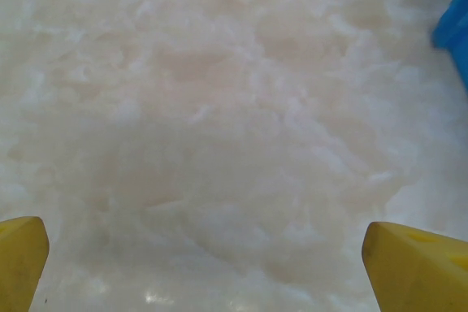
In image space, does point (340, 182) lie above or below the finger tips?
In the picture, point (340, 182) is above the finger tips.
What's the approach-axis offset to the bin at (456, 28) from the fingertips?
15.4 centimeters forward.
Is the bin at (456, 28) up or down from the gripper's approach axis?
It's up in the gripper's frame.
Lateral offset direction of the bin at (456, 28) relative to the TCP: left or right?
It's right for the bin at (456, 28).
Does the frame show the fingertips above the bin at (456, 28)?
No.
